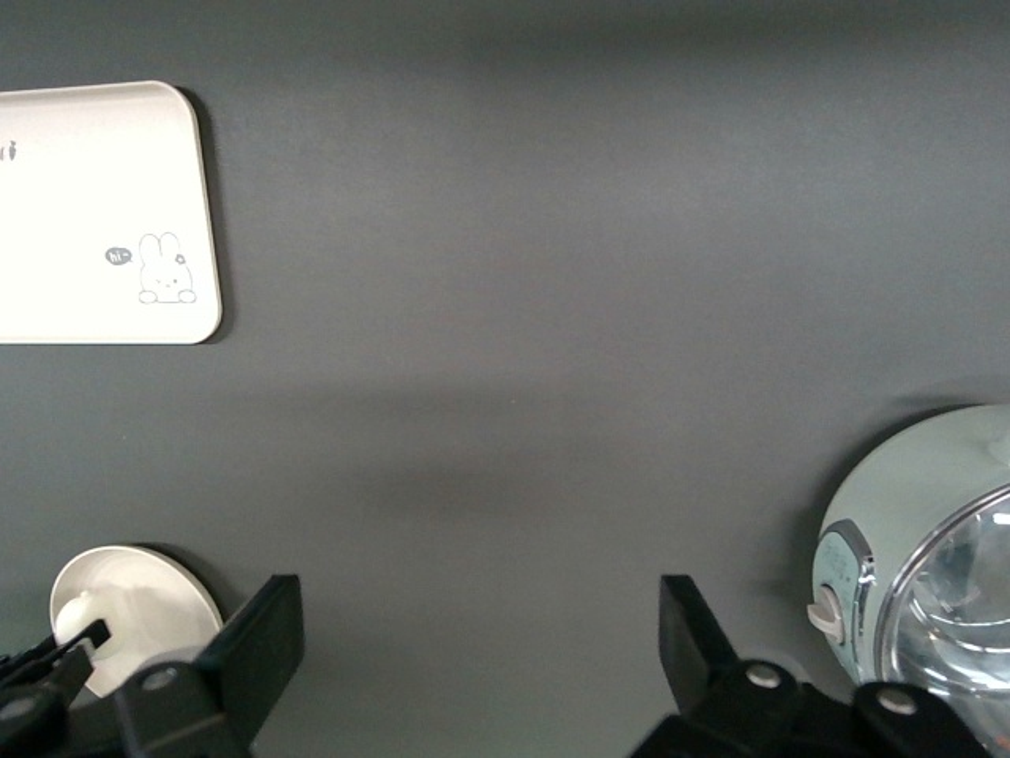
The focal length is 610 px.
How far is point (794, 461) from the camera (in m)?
0.494
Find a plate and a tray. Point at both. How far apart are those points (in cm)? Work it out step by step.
Plate: at (134, 600), depth ≈ 63.9 cm
Tray: at (95, 212), depth ≈ 55.0 cm
Gap across the image ≈ 38.6 cm
Depth gap = 63.9 − 55.0 = 8.9 cm
Total distance = √(gap across the image² + depth gap²) = √(38.6² + 8.9²) = 39.6 cm
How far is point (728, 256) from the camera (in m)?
0.467
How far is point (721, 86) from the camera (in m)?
0.441
